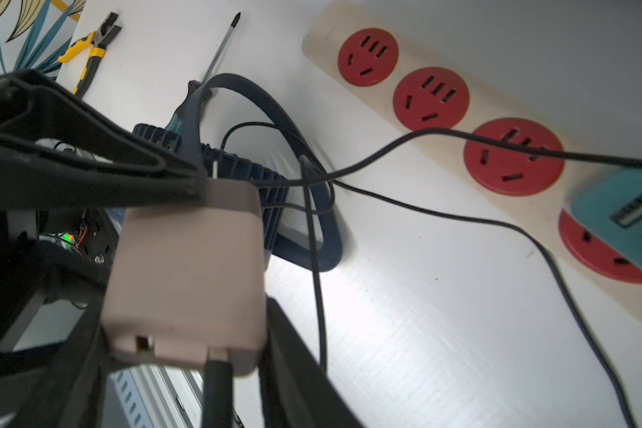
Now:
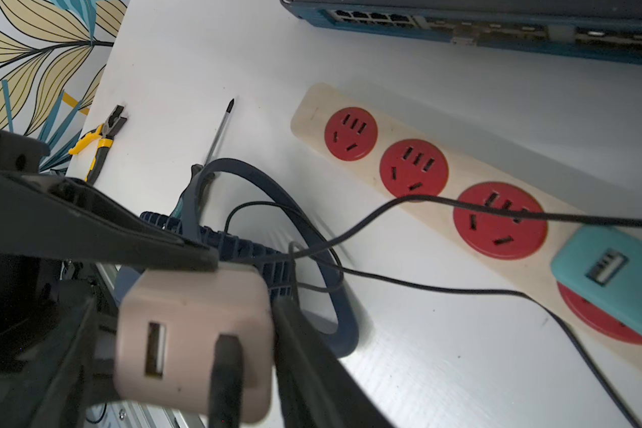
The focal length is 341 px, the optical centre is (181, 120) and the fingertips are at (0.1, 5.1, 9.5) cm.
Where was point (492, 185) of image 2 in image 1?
[514, 122]
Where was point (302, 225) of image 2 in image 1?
[300, 151]
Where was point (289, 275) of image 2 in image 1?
[282, 198]
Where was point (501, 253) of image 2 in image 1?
[506, 189]
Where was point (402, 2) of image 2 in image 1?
out of view
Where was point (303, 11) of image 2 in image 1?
out of view
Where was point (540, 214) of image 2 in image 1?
[561, 153]
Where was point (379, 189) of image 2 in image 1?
[389, 118]
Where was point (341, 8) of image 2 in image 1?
out of view
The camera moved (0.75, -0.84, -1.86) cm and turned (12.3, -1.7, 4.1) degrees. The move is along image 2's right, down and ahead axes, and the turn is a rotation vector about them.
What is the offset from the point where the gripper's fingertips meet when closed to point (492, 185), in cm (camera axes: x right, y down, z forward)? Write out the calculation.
Match in image 1: (514, 122)
Lens distortion: small
Corrected for the turn = (514, 122) rotated by (-12.3, 1.7, -4.1) degrees = (542, 172)
Parallax in x = 542 - 492 = 50 px
Pixels from centre = 542 - 181 = 361 px
Depth = (focal length × move right - pixels from centre × move ahead) / parallax = (341 × 0.75 - 361 × (-1.86)) / 50 = (255.75 - (-671.46)) / 50 = 927.21 / 50 = 18.5 cm
Right of the camera ≈ 16.9 cm
Down from the camera ≈ 3.3 cm
Offset = (right, down, depth) - fingertips = (16.9, 3.3, 18.5) - (0.1, 5.1, 9.5) = (16.8, -1.8, 9.0) cm
Would closing now pinch that exact spot? no
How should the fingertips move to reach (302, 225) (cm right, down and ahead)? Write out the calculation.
Match in image 1: (300, 151)
Lens distortion: small
Corrected for the turn = (300, 151) rotated by (-12.3, 1.7, -4.1) degrees = (321, 219)
Parallax in x = 321 - 302 = 19 px
Pixels from centre = 321 - 181 = 140 px
Depth = (focal length × move right - pixels from centre × move ahead) / parallax = (341 × 0.75 - 140 × (-1.86)) / 19 = (255.75 - (-260.4)) / 19 = 516.15 / 19 = 27.2 cm
Right of the camera ≈ 9.7 cm
Down from the camera ≈ 7.9 cm
Offset = (right, down, depth) - fingertips = (9.7, 7.9, 27.2) - (0.1, 5.1, 9.5) = (9.6, 2.8, 17.7) cm
Would closing now pinch that exact spot? no
